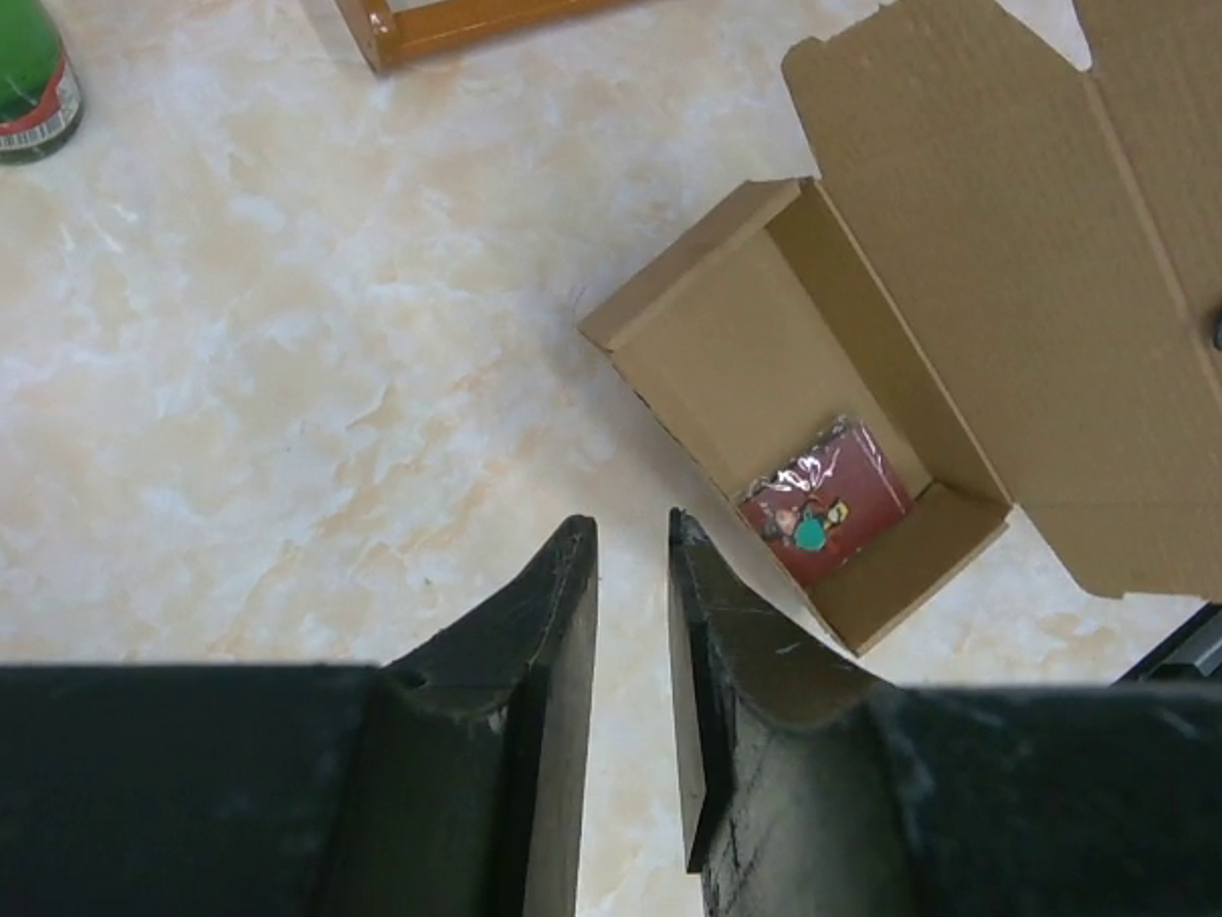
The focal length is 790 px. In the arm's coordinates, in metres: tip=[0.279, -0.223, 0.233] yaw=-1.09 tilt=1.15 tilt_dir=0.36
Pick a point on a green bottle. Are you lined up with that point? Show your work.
Green bottle: pixel (23, 89)
Spot straight below the gripper: (507, 599)
Offset right in the picture ≈ -0.200 m
Offset up in the picture ≈ 0.185 m
Picture right, in the arm's axes = (cos(yaw), sin(yaw)) = (cos(-1.09), sin(-1.09)) = (0.462, -0.887)
Picture up, in the arm's axes = (-sin(yaw), cos(yaw)) = (0.887, 0.462)
Move = offset right × picture right + offset up × picture up = -0.200 × (0.462, -0.887) + 0.185 × (0.887, 0.462) = (0.072, 0.263) m
Target = tip + move = (0.279, -0.223) + (0.072, 0.263) = (0.351, 0.040) m
Length of the move = √(0.072² + 0.263²) = 0.273 m
Lined up (within 0.02 m)? 0.273 ≥ 0.02, so no
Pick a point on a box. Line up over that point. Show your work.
Box: pixel (1014, 249)
Spot straight below the gripper: (507, 599)
Offset right in the picture ≈ 0.136 m
Offset up in the picture ≈ 0.101 m
Picture right, in the arm's axes = (cos(yaw), sin(yaw)) = (cos(-1.09), sin(-1.09)) = (0.462, -0.887)
Picture up, in the arm's axes = (-sin(yaw), cos(yaw)) = (0.887, 0.462)
Move = offset right × picture right + offset up × picture up = 0.136 × (0.462, -0.887) + 0.101 × (0.887, 0.462) = (0.152, -0.074) m
Target = tip + move = (0.279, -0.223) + (0.152, -0.074) = (0.431, -0.297) m
Length of the move = √(0.152² + (-0.074)²) = 0.169 m
Lined up already (within 0.02 m)? 0.169 ≥ 0.02, so no
